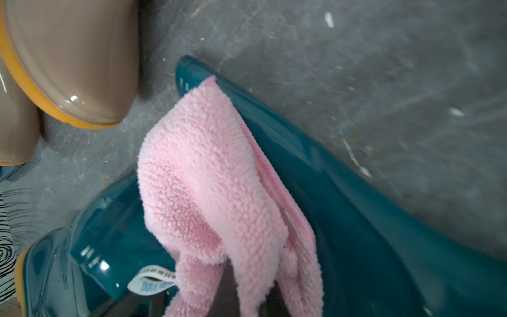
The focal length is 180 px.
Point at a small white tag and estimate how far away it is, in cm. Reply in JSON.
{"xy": [143, 286], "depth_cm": 12.0}
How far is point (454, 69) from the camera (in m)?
0.088
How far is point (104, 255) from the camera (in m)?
0.117
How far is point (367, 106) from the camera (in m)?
0.105
